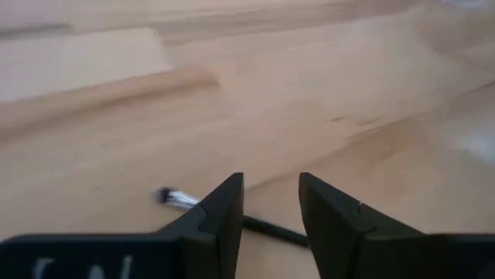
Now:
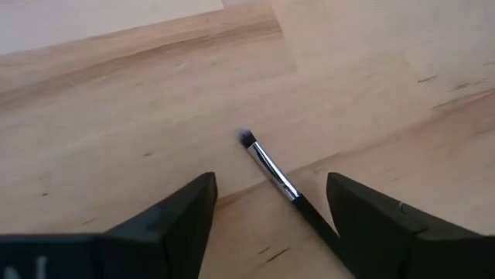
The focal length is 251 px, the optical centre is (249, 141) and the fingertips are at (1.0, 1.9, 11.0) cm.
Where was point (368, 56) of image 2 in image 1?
[289, 102]
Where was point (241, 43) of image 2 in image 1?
[187, 95]
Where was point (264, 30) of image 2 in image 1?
[205, 85]
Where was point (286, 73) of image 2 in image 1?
[224, 116]
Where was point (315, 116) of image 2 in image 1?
[248, 149]
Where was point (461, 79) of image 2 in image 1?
[362, 117]
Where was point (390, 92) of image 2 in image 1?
[308, 128]
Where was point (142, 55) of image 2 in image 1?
[104, 105]
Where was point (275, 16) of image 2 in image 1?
[214, 74]
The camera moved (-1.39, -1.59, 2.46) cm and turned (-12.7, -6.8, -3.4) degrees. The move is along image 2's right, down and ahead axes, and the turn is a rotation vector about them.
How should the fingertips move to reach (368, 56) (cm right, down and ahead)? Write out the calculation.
Match in image 1: (289, 102)
Lens distortion: small
With the camera's turn undone = (289, 102) rotated by (12.7, 6.8, 3.4) degrees = (328, 44)
Shift in x = 328 − 368 = -40 px
Pixels from centre = 328 − 249 = 79 px
Depth = (focal length × move right − pixels from centre × move ahead) ÷ shift = (251 × (-1.39) − 79 × 2.46) ÷ (-40) = (-348.89 − 194.34) ÷ (-40) = -543.23 ÷ (-40) = 13.6 cm
Right of the camera = (x − centre x) × depth ÷ focal length = (368 − 249) × 13.6 ÷ 251 = 6.4 cm
Down from the camera = (y − centre y) × depth ÷ focal length = (56 − 141) × 13.6 ÷ 251 = -4.6 cm
From the fingertips = (right, down, depth) − fingertips = (6.4, -4.6, 13.6) − (1.0, 1.9, 11.0) = (5.4, -6.5, 2.6) cm
Is that point where the fingertips would close? no
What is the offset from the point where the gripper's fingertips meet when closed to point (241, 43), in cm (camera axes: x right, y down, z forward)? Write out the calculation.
Match in image 1: (187, 95)
Lens distortion: small
With the camera's turn undone = (187, 95) rotated by (12.7, 6.8, 3.4) degrees = (219, 33)
Shift in x = 219 − 241 = -22 px
Pixels from centre = 219 − 249 = -30 px
Depth = (focal length × move right − pixels from centre × move ahead) ÷ shift = (251 × (-1.39) − (-30) × 2.46) ÷ (-22) = (-348.89 − (-73.8)) ÷ (-22) = -275.09 ÷ (-22) = 12.5 cm
Right of the camera = (x − centre x) × depth ÷ focal length = (241 − 249) × 12.5 ÷ 251 = -0.4 cm
Down from the camera = (y − centre y) × depth ÷ focal length = (43 − 141) × 12.5 ÷ 251 = -4.9 cm
From the fingertips = (right, down, depth) − fingertips = (-0.4, -4.9, 12.5) − (1.0, 1.9, 11.0) = (-1.4, -6.8, 1.5) cm
Is that point where the fingertips would close? no
